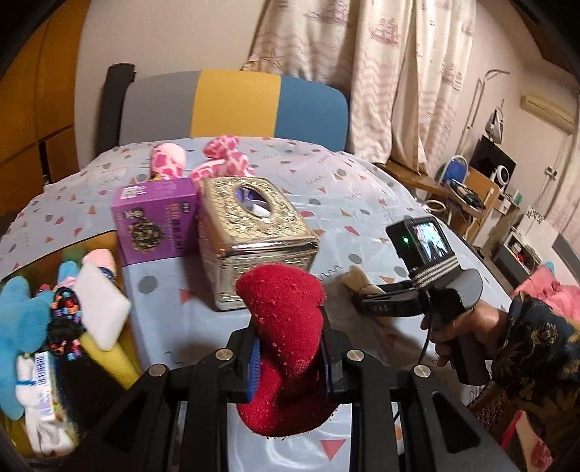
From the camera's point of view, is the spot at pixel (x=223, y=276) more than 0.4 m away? no
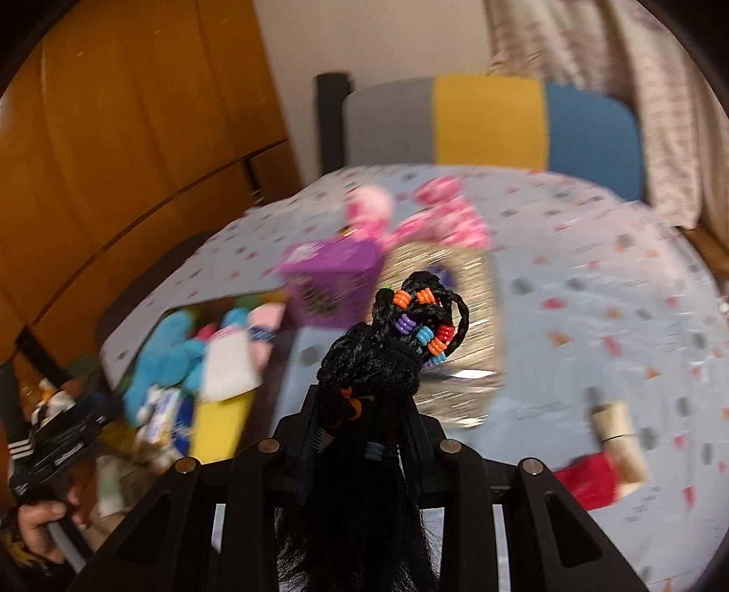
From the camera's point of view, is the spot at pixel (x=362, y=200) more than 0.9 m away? no
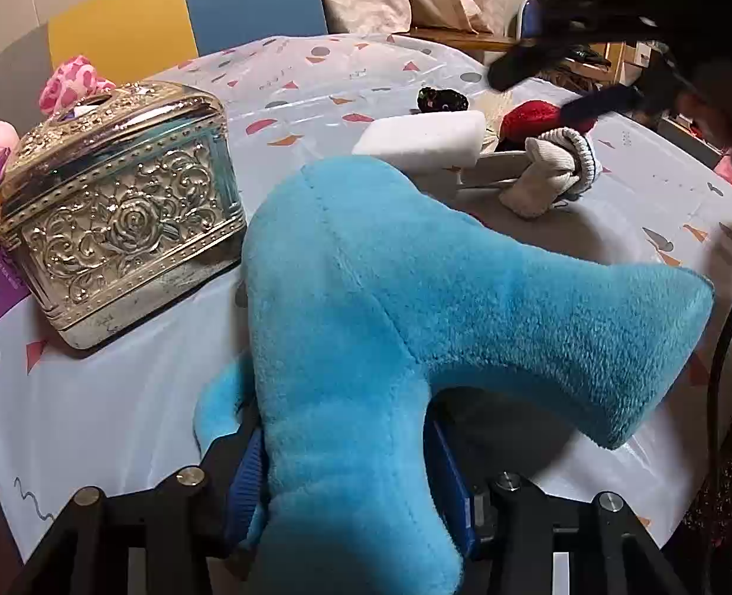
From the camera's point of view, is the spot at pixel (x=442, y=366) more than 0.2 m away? no
